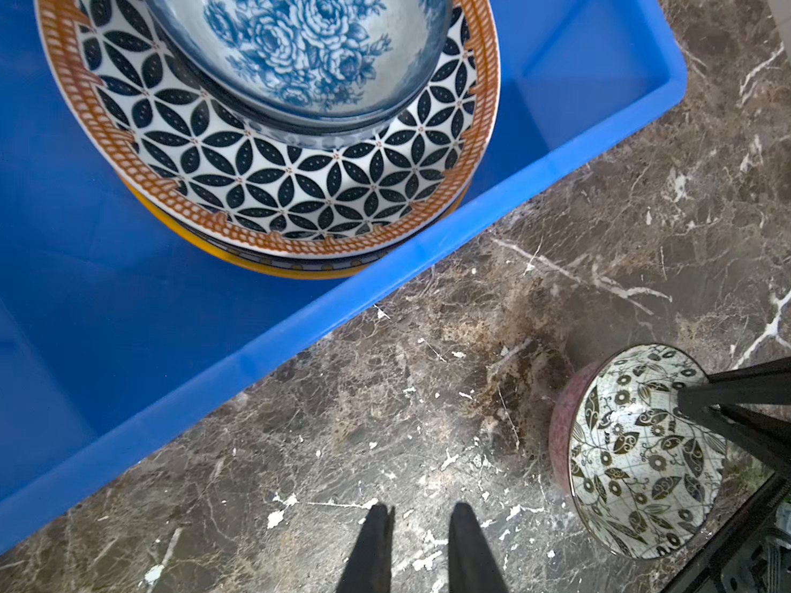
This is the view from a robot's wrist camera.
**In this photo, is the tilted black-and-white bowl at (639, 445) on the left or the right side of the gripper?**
right

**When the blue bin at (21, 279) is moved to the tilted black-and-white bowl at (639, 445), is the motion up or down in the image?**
down

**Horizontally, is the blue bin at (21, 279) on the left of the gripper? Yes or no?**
yes

